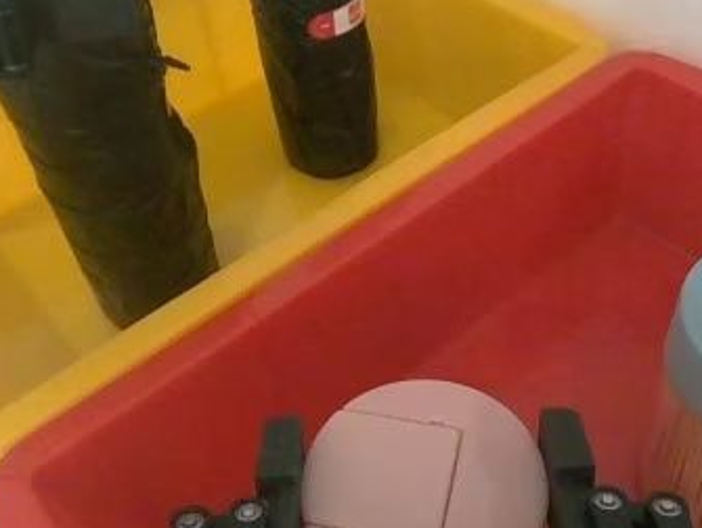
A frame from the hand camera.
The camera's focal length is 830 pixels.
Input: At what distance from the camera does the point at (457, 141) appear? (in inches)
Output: 9.9 inches
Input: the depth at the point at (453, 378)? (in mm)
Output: 269 millimetres
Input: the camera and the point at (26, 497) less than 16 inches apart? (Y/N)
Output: Y
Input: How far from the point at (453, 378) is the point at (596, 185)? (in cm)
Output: 8.5 centimetres
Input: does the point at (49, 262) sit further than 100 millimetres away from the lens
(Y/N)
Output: Y
